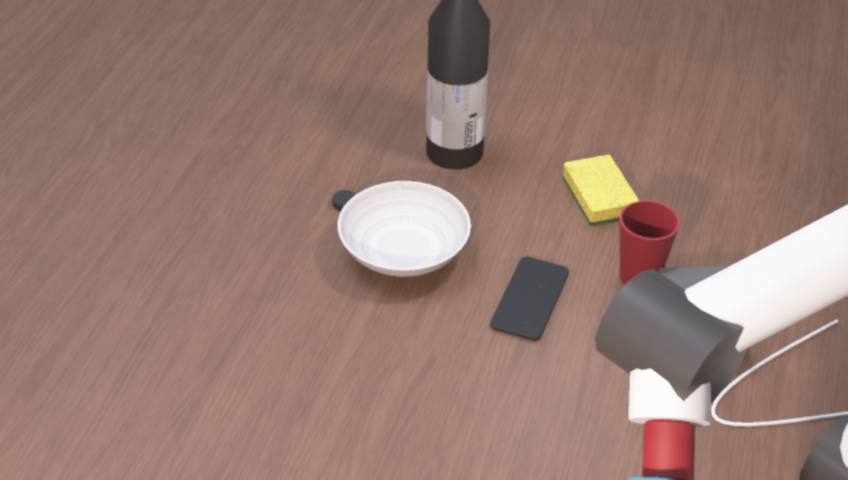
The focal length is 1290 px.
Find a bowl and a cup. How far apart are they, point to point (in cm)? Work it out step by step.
Bowl: at (404, 228), depth ≈ 183.4 cm
Cup: at (647, 226), depth ≈ 175.1 cm
Difference across the image ≈ 33.2 cm
Depth difference = 183.4 − 175.1 = 8.3 cm
Total distance = √(difference across the image² + depth difference²) = √(33.2² + 8.3²) = 34.2 cm
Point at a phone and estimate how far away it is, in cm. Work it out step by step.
Pixel: (529, 298)
Edges: (507, 288), (553, 308)
Size in the image = √((553 − 507)² + (308 − 288)²) = 50 px
Actual size ≈ 7.0 cm
Distance from the camera = focal length × actual size / size in the image = 1290 × 7.0 / 50 = 180.6 cm
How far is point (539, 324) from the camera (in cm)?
169.2
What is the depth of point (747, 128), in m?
2.021
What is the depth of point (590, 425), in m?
1.579
